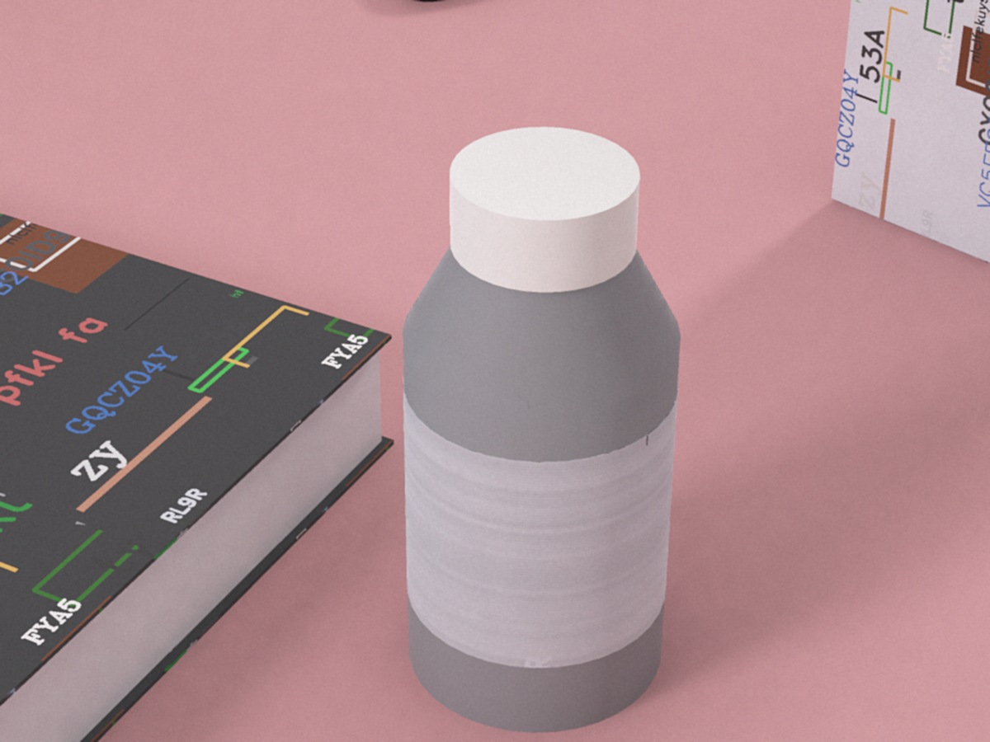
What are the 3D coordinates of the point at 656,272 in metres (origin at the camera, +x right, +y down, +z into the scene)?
(0.037, -0.022, 0.529)

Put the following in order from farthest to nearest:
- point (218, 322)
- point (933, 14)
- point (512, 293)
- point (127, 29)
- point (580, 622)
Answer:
point (127, 29)
point (933, 14)
point (218, 322)
point (580, 622)
point (512, 293)

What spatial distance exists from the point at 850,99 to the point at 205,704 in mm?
223

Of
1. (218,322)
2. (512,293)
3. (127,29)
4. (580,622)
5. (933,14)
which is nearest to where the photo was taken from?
(512,293)

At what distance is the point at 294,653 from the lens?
0.42 metres

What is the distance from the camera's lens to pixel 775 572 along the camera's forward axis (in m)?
0.44

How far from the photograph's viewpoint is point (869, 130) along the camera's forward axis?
53.9 cm

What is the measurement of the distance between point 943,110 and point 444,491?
19.5 centimetres

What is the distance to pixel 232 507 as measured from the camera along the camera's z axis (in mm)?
424

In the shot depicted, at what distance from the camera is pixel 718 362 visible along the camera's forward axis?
49.8 cm

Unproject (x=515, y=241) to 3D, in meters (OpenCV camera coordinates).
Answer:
(0.003, -0.020, 0.357)

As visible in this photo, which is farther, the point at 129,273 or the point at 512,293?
the point at 129,273

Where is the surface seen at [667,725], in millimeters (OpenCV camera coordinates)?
(30, 62, 405)

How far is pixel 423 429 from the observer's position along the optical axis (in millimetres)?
379

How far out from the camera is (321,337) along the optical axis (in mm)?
457

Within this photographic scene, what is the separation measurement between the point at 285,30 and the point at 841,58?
150 mm

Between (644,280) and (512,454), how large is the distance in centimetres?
3.5

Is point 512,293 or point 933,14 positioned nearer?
point 512,293

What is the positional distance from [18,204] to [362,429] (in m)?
0.14

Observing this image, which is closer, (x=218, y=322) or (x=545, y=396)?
(x=545, y=396)

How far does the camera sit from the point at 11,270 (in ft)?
1.56

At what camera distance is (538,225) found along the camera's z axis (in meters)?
0.35

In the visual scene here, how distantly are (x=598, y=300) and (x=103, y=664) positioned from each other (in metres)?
0.11
